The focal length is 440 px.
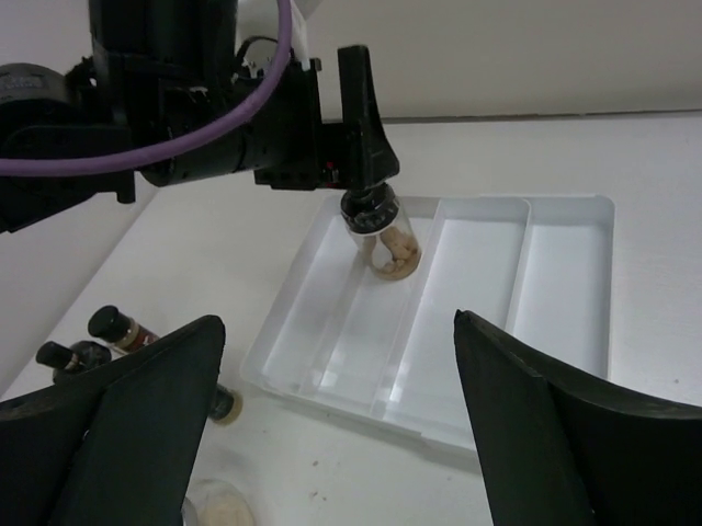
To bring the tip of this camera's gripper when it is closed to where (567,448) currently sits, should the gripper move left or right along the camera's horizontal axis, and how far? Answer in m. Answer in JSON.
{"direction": "right", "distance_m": 0.040}

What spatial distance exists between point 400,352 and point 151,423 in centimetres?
36.8

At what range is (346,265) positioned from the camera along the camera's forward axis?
1.786ft

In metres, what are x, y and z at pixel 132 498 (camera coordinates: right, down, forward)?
(-0.046, 0.048, 0.089)

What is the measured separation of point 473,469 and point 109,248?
2.303 feet

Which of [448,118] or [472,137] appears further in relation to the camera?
[448,118]

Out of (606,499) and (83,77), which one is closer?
(606,499)

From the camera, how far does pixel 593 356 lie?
0.382m

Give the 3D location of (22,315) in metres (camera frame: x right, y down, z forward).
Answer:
(-0.515, 0.076, 0.668)

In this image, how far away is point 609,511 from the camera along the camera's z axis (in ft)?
0.208

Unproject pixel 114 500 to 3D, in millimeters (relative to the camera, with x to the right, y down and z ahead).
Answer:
(-46, 45, 82)

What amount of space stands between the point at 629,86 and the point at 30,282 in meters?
0.886

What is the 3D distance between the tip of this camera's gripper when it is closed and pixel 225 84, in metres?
0.169

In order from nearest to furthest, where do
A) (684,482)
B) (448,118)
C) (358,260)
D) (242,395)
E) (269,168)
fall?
1. (684,482)
2. (269,168)
3. (242,395)
4. (358,260)
5. (448,118)

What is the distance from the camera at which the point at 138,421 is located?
0.300 feet

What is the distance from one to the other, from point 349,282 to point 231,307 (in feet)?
0.557

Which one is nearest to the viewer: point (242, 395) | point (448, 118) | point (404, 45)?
point (242, 395)

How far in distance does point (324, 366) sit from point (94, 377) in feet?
1.284

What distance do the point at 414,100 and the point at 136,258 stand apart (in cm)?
51.7

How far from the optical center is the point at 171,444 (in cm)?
10.7

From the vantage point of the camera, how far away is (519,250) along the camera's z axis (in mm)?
467

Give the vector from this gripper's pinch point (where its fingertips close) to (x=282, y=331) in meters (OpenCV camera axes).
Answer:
(-0.080, 0.059, 0.372)

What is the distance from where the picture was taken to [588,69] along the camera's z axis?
520 mm

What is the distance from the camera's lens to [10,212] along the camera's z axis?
0.209 meters

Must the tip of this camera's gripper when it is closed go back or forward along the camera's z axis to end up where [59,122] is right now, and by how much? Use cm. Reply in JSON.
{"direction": "forward", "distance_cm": 5.1}

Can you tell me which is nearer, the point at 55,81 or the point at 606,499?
the point at 606,499

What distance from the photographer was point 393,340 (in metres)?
0.457
